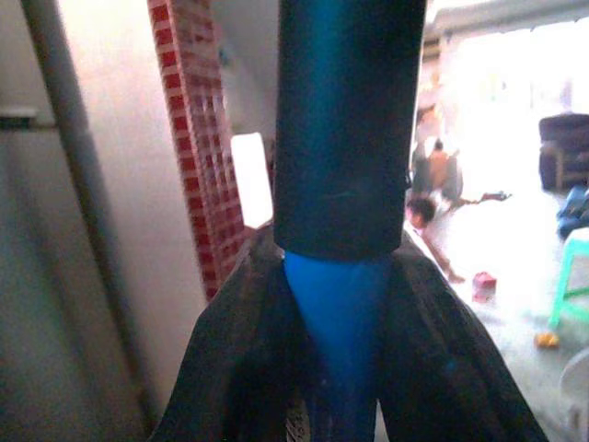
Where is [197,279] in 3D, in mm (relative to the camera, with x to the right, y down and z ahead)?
(-266, 171, 1002)

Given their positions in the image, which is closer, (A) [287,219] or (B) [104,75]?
(A) [287,219]

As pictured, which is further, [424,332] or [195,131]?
[195,131]

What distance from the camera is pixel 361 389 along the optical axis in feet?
0.238

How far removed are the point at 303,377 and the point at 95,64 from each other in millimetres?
1108

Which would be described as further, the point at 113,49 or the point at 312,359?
the point at 113,49

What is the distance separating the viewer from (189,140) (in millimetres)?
918

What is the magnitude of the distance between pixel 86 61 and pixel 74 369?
77.9 cm

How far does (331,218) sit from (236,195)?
3.340 ft

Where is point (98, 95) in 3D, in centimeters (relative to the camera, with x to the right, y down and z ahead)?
(-52.0, -31.8, 97.8)

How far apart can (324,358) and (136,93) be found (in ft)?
3.333

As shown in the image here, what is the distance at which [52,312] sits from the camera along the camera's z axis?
34.94 inches

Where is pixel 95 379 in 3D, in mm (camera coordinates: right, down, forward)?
(-519, 422, 956)

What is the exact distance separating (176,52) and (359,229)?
938mm

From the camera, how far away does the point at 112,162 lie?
1017mm

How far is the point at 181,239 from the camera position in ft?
3.266

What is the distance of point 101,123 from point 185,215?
1.118ft

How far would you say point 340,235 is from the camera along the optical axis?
6.2 centimetres

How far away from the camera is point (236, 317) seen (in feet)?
0.202

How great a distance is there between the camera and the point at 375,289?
6.6 cm

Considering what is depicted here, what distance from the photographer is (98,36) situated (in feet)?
3.042
